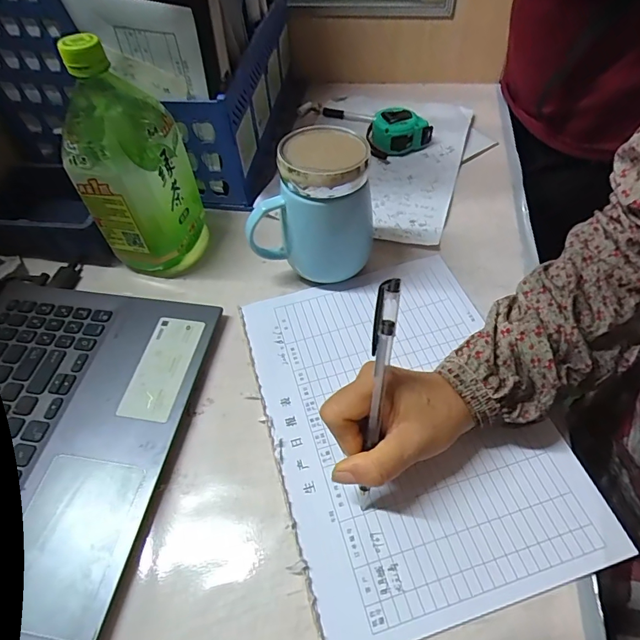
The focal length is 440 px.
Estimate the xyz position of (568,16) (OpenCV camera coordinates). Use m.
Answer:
(0.258, -0.315, 0.452)

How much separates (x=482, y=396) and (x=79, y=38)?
0.383m

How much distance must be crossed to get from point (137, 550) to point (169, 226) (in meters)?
0.279

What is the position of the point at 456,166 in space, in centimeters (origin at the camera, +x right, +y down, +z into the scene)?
(16.9, -19.1, 53.9)

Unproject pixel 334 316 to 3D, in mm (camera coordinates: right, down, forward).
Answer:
(13, -3, 411)

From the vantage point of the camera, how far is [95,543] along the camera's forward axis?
11.58 inches

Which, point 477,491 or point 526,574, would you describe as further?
point 477,491

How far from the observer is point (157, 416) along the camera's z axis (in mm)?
346

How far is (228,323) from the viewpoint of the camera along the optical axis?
16.26 inches

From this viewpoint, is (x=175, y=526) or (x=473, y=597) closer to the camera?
(x=473, y=597)

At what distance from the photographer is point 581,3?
43.0 cm

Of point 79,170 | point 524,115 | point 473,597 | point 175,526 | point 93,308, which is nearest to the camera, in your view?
point 473,597

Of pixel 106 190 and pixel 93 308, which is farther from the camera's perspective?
pixel 93 308

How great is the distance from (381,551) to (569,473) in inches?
5.78

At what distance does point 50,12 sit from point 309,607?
19.81 inches

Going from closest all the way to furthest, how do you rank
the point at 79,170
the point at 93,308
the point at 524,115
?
the point at 79,170 < the point at 93,308 < the point at 524,115

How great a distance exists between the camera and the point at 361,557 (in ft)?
0.948

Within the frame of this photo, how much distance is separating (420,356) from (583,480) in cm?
14.7

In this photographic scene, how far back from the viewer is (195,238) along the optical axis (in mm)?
463

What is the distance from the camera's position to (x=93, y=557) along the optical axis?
11.39 inches

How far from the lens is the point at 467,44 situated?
2.062 feet

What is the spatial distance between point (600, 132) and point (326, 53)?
39.0 cm

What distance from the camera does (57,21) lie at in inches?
14.77
